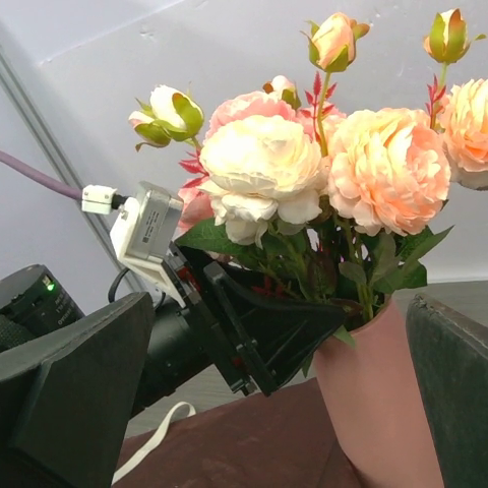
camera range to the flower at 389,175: 0.231 m
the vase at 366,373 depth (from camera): 0.380 m
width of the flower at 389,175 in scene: 0.069 m
